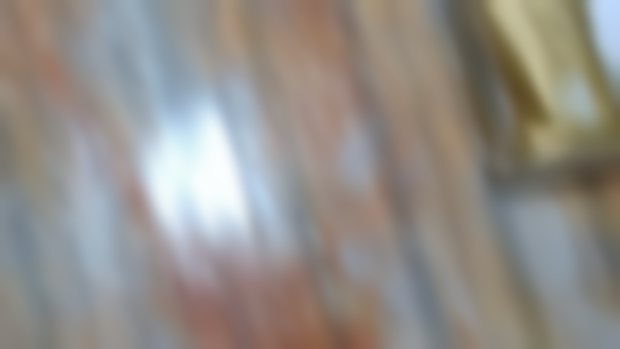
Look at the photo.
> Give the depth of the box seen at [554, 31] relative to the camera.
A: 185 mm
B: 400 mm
B
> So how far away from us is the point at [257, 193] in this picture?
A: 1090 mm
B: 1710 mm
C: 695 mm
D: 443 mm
D
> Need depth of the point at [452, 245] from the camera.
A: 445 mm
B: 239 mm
A
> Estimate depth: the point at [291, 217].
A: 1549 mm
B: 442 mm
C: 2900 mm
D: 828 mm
B
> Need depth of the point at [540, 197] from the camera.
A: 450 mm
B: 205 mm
A
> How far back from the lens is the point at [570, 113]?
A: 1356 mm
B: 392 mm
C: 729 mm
B
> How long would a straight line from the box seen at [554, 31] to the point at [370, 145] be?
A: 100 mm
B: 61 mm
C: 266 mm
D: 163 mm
A
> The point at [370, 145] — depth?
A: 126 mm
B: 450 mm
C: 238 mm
B
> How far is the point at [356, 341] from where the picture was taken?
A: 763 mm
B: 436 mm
B
